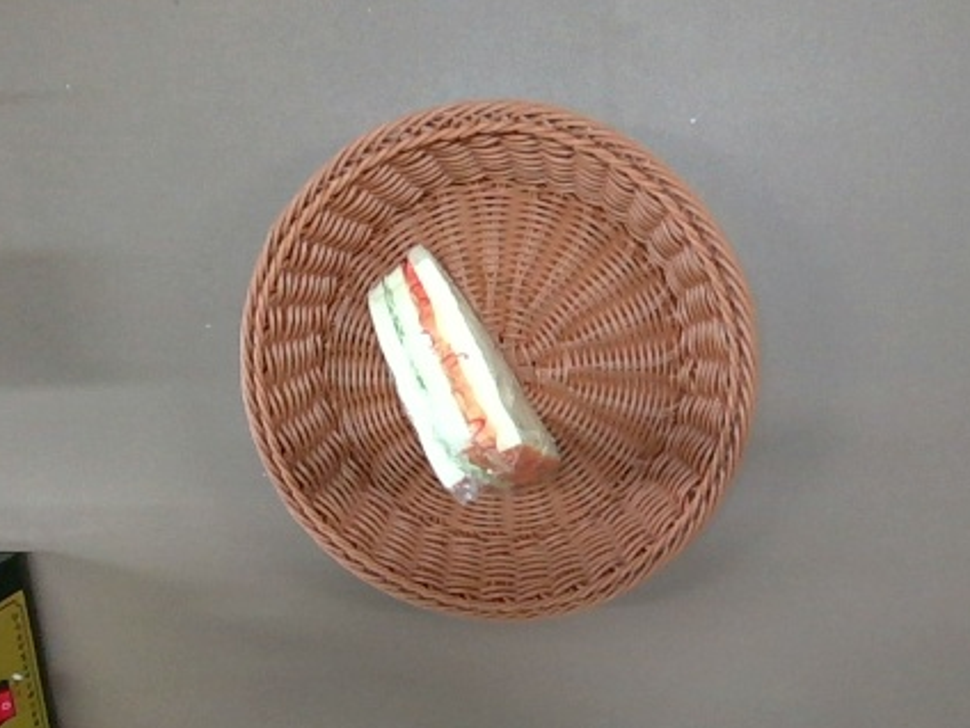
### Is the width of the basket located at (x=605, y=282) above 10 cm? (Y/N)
Y

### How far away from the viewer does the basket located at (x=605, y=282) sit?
The camera is 52.9 cm from the basket located at (x=605, y=282).

